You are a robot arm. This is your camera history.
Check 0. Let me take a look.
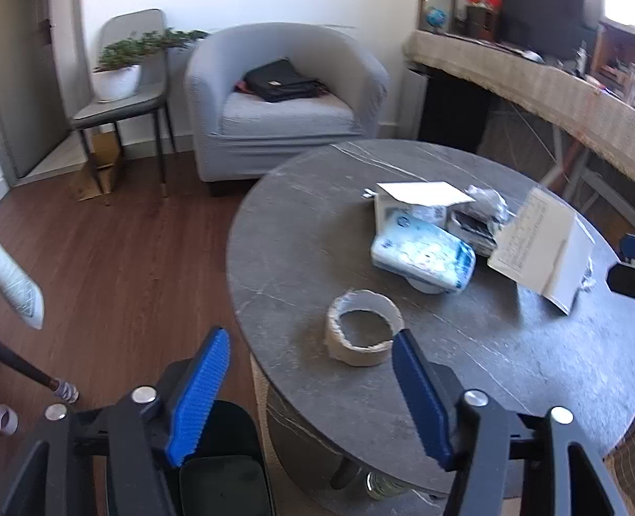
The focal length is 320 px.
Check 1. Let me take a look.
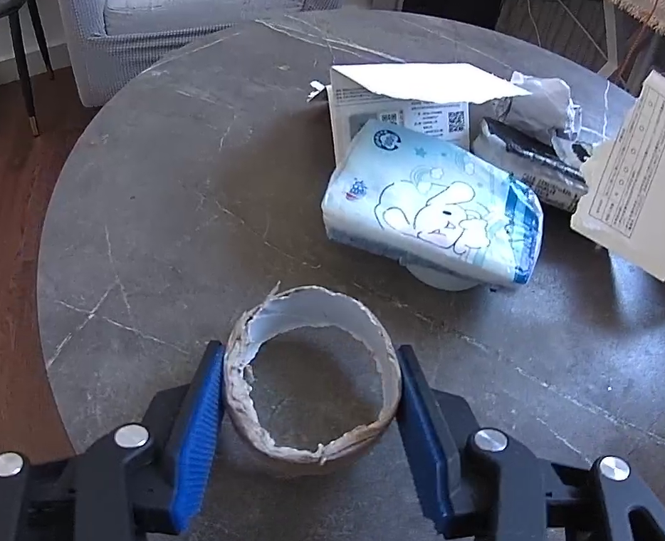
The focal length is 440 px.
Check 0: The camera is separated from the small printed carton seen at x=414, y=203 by 0.235 meters.
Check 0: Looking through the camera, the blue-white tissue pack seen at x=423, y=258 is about 0.228 meters away.
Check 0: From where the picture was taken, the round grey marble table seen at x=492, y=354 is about 0.199 meters away.
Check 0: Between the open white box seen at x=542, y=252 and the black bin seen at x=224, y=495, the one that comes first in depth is the open white box.
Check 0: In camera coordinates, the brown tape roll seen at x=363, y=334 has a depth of 0.211 meters.
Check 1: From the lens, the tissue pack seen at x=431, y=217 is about 0.143 meters away.
